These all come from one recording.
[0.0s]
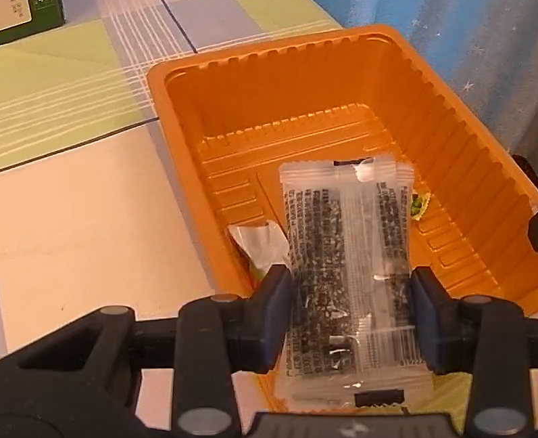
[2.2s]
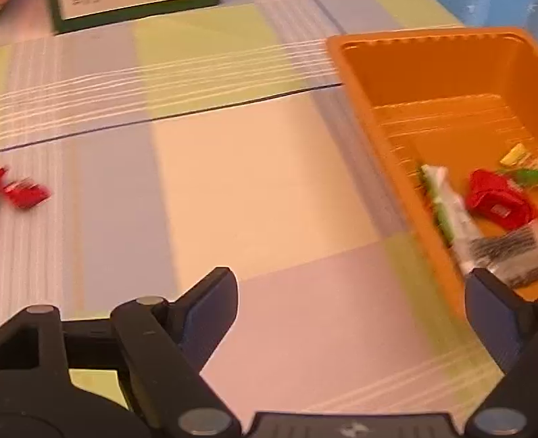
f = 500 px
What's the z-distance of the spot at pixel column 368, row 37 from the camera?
16.3in
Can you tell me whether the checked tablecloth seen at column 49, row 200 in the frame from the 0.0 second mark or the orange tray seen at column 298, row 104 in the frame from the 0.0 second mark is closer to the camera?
The checked tablecloth
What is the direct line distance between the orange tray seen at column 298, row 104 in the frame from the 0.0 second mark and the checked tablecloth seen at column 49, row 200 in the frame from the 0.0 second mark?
8.7in
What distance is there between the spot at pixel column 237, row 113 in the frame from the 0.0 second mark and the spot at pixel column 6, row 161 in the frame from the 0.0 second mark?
8.0in
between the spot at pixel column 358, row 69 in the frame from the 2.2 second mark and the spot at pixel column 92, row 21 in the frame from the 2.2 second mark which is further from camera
The spot at pixel column 92, row 21 in the frame from the 2.2 second mark
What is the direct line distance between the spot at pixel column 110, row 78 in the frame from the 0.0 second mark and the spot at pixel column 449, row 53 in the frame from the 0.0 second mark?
35.1in
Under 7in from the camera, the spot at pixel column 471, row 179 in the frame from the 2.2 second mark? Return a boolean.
False
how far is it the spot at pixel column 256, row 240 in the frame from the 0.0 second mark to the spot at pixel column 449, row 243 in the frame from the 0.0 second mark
5.8in
